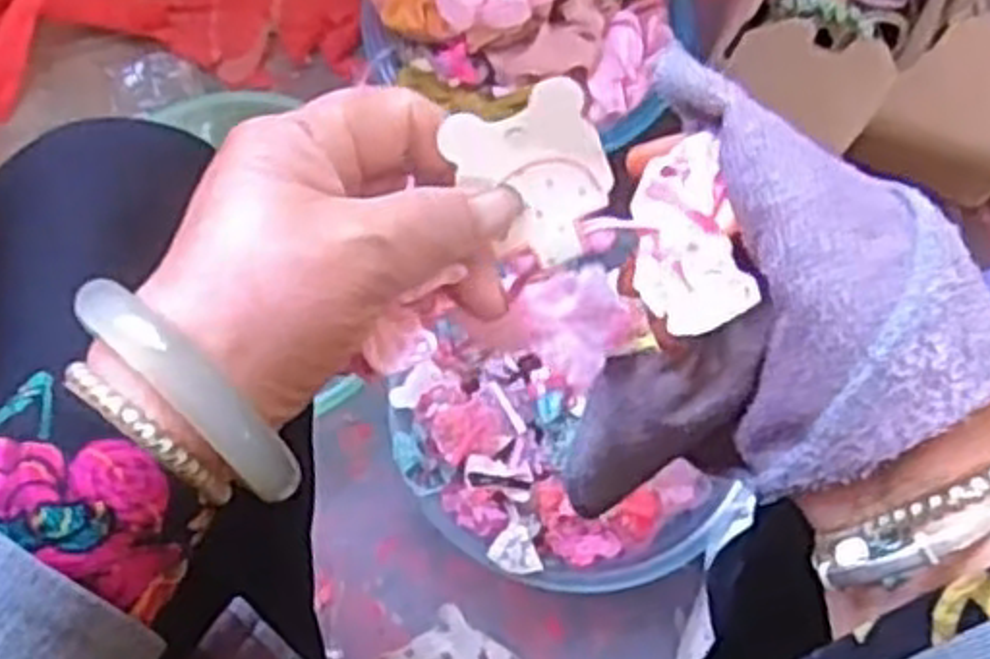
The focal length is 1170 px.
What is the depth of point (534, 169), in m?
0.32
